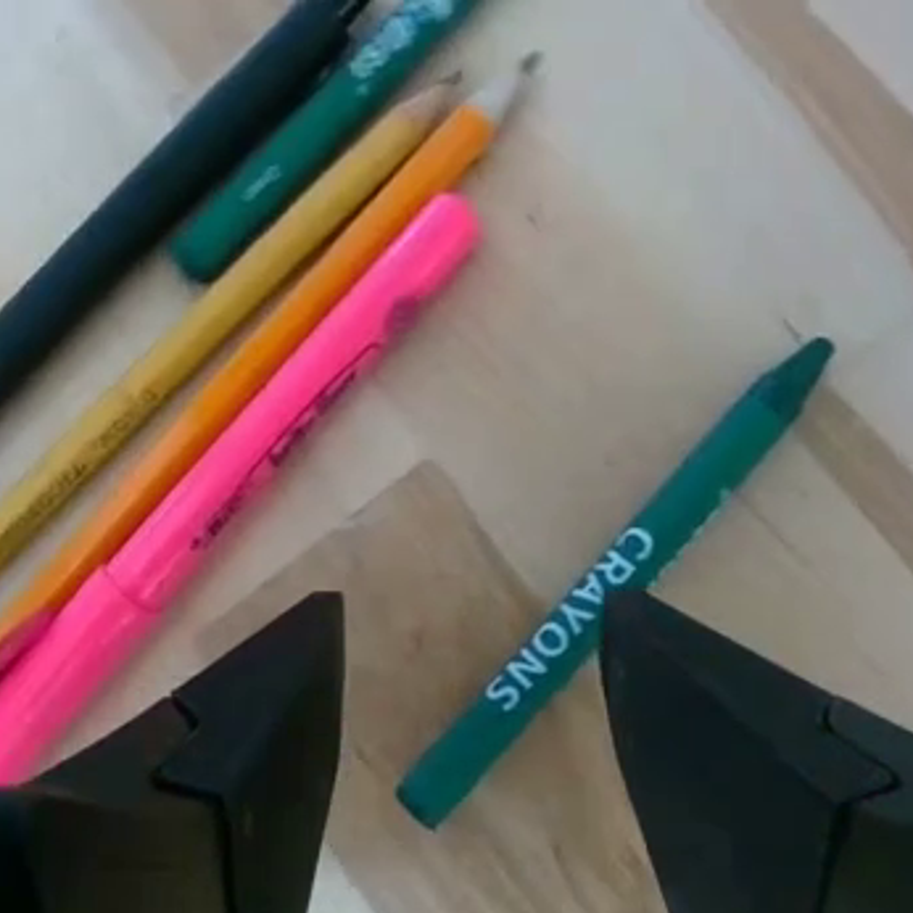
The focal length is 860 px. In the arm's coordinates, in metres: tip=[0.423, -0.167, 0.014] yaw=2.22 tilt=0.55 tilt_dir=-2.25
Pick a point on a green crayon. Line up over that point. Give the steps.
Green crayon: at (573, 616)
Going straight down, the gripper lands at: (486, 634)
Error right in the image ≈ 0.012 m
Error up in the image ≈ 0.002 m
Image right, in the arm's axes = (cos(yaw), sin(yaw)) = (cos(2.22), sin(2.22)) = (-0.605, 0.797)
Image up, in the arm's axes = (-sin(yaw), cos(yaw)) = (-0.797, -0.605)
Move = error right × image right + error up × image up = 0.012 × (-0.605, 0.797) + 0.002 × (-0.797, -0.605) = (-0.009, 0.008) m
New position = tip + move = (0.423, -0.167) + (-0.009, 0.008) = (0.414, -0.159) m
Distance to move = √((-0.009)² + 0.008²) = 0.012 m
Lined up before the move (within 0.02 m)? 0.012 < 0.02, so yes
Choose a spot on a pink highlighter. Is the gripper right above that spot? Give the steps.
Pink highlighter: at (262, 452)
Going straight down, the gripper lands at: (486, 634)
Error right in the image ≈ -0.032 m
Error up in the image ≈ 0.027 m
Image right, in the arm's axes = (cos(yaw), sin(yaw)) = (cos(2.22), sin(2.22)) = (-0.605, 0.797)
Image up, in the arm's axes = (-sin(yaw), cos(yaw)) = (-0.797, -0.605)
Move = error right × image right + error up × image up = -0.032 × (-0.605, 0.797) + 0.027 × (-0.797, -0.605) = (-0.002, -0.042) m
New position = tip + move = (0.423, -0.167) + (-0.002, -0.042) = (0.421, -0.209) m
Distance to move = √((-0.002)² + (-0.042)²) = 0.042 m
Lined up (within 0.02 m)? 0.042 ≥ 0.02, so no
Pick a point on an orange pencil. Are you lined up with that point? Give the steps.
Orange pencil: at (315, 291)
Going straight down, the gripper lands at: (486, 634)
Error right in the image ≈ -0.024 m
Error up in the image ≈ 0.051 m
Image right, in the arm's axes = (cos(yaw), sin(yaw)) = (cos(2.22), sin(2.22)) = (-0.605, 0.797)
Image up, in the arm's axes = (-sin(yaw), cos(yaw)) = (-0.797, -0.605)
Move = error right × image right + error up × image up = -0.024 × (-0.605, 0.797) + 0.051 × (-0.797, -0.605) = (-0.026, -0.050) m
New position = tip + move = (0.423, -0.167) + (-0.026, -0.050) = (0.397, -0.217) m
Distance to move = √((-0.026)² + (-0.050)²) = 0.056 m
Lined up (within 0.02 m)? 0.056 ≥ 0.02, so no
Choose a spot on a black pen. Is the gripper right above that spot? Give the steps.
Black pen: at (35, 323)
Going straight down, the gripper lands at: (486, 634)
Error right in the image ≈ -0.070 m
Error up in the image ≈ 0.050 m
Image right, in the arm's axes = (cos(yaw), sin(yaw)) = (cos(2.22), sin(2.22)) = (-0.605, 0.797)
Image up, in the arm's axes = (-sin(yaw), cos(yaw)) = (-0.797, -0.605)
Move = error right × image right + error up × image up = -0.070 × (-0.605, 0.797) + 0.050 × (-0.797, -0.605) = (0.003, -0.086) m
New position = tip + move = (0.423, -0.167) + (0.003, -0.086) = (0.426, -0.253) m
Distance to move = √(0.003² + (-0.086)²) = 0.086 m
Lined up (within 0.02 m)? 0.086 ≥ 0.02, so no
